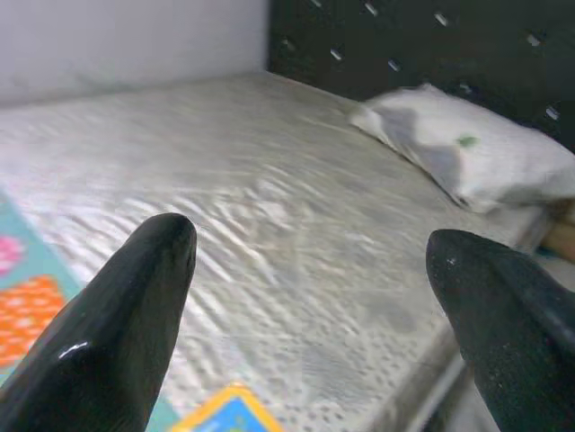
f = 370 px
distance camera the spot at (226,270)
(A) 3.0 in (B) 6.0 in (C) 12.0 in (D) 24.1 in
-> D
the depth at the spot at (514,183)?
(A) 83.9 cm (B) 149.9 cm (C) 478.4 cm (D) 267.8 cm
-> A
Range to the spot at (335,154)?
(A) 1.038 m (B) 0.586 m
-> A
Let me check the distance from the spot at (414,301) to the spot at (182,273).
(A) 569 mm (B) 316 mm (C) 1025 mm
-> A
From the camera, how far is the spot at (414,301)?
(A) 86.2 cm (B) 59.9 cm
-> B
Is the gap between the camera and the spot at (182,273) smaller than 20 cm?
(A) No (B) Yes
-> B
